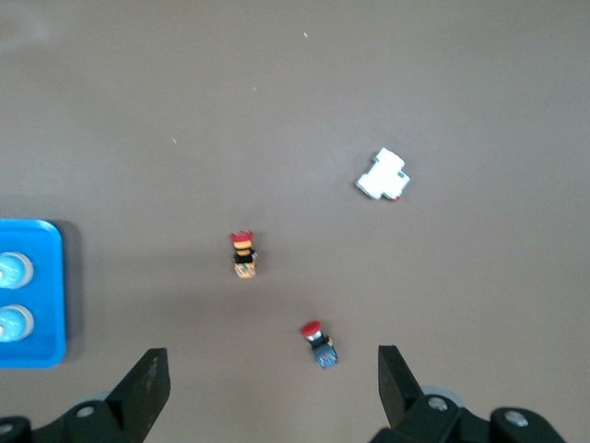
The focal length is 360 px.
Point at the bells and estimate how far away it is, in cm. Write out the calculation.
Pixel: (14, 270)
Edge pixels: (17, 252), (17, 288)
Size in the image = 288 − 252 = 36 px
Physical size ≈ 6.3 cm
Distance from the camera = focal length × physical size / size in the image = 360 × 6.3 / 36 = 63.0 cm
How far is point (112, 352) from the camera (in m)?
0.66
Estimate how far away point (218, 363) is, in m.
0.66
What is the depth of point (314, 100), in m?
0.62
